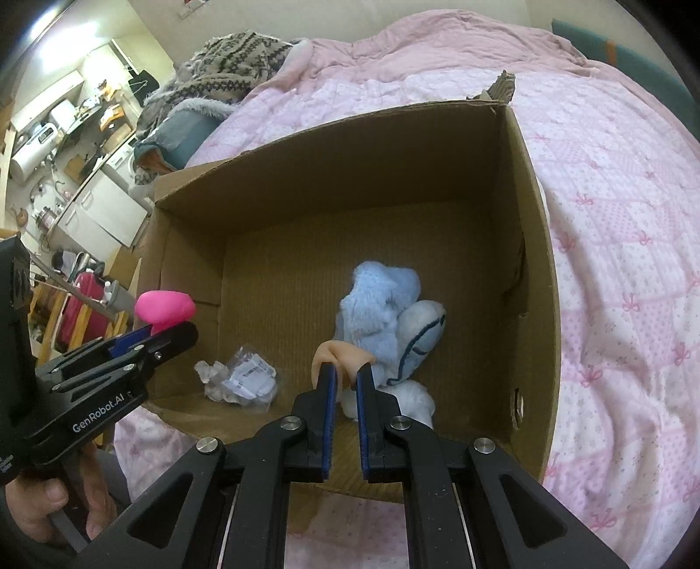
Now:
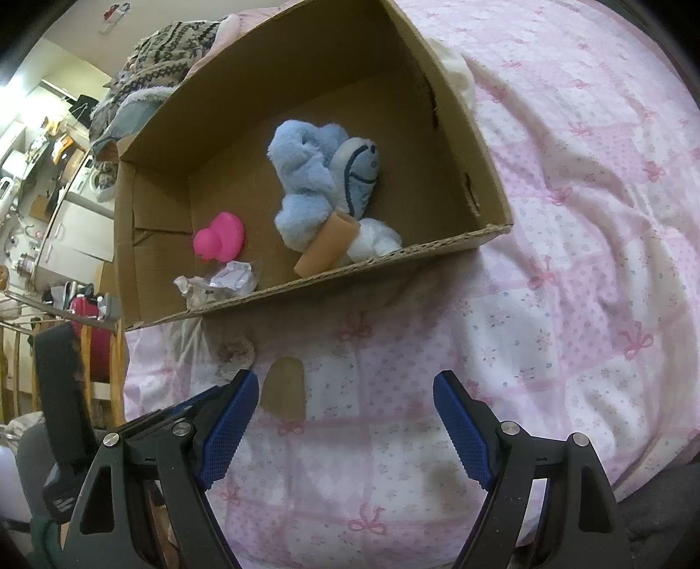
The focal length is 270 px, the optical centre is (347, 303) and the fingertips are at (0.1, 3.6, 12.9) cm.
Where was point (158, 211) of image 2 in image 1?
[187, 274]
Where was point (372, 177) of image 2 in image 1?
[431, 348]
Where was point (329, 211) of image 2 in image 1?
[381, 377]
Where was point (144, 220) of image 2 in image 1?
[171, 283]
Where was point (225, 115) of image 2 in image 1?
[288, 197]
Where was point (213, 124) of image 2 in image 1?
[271, 202]
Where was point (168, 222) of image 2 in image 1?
[196, 288]
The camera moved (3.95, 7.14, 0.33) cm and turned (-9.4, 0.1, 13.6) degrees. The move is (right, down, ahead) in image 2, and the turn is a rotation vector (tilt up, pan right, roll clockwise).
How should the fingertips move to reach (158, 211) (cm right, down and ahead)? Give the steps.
Same point in image 1: (187, 274)
Lens distortion: too large to triangulate
Depth: about 22.7 cm
Right of the camera: about -20.6 cm
Down from the camera: about -10.1 cm
From the fingertips = (right, down, depth) - fingertips = (-20.6, -10.1, 22.7) - (0.1, 3.6, 12.9) = (-20.7, -13.7, 9.8) cm
Between the fingers? no
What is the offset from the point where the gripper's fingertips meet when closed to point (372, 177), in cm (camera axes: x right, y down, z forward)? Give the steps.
Same point in image 1: (431, 348)
Lens distortion: too large to triangulate
Depth: about 16.4 cm
Right of the camera: about 1.7 cm
Down from the camera: about -8.4 cm
From the fingertips = (right, down, depth) - fingertips = (1.7, -8.4, 16.4) - (0.1, 3.6, 12.9) = (1.6, -12.0, 3.5) cm
Between the fingers? no
